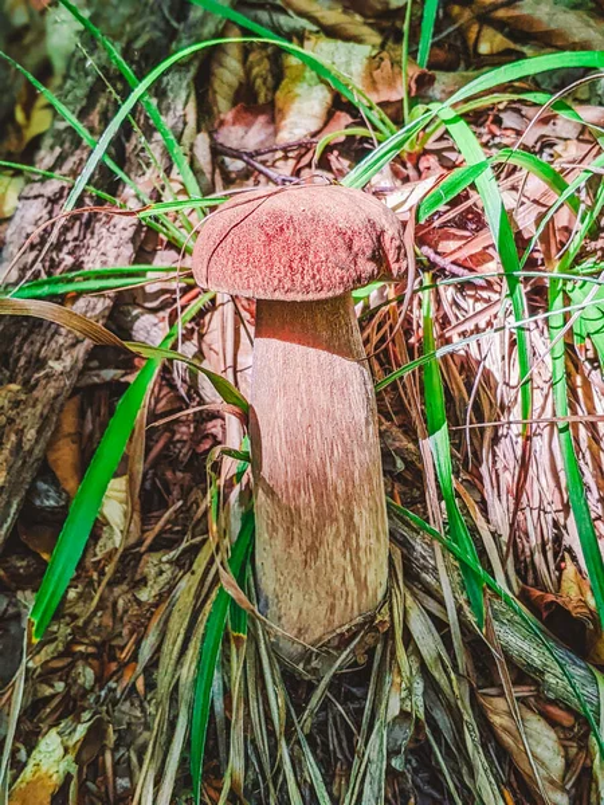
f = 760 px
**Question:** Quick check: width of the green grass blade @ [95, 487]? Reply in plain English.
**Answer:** The width across the green grass blade @ [95, 487] works out to 0.8 cm.

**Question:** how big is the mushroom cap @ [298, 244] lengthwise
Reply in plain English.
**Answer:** In the real world, the longest dimension of the mushroom cap @ [298, 244] is about 5.8 cm.

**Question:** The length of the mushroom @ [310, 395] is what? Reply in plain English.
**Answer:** Taking its longest dimension, the mushroom @ [310, 395] measures about 14.2 cm.

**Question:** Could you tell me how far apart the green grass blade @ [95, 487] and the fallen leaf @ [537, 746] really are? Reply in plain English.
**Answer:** The estimated distance from the fallen leaf @ [537, 746] to the green grass blade @ [95, 487] is 16.7 cm.

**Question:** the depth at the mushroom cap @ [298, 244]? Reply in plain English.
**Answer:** From where the picture was taken, the mushroom cap @ [298, 244] is about 21.0 cm away.

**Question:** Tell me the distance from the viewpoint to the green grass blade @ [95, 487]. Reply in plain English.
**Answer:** Measured from the camera, the green grass blade @ [95, 487] is 22.6 cm away.

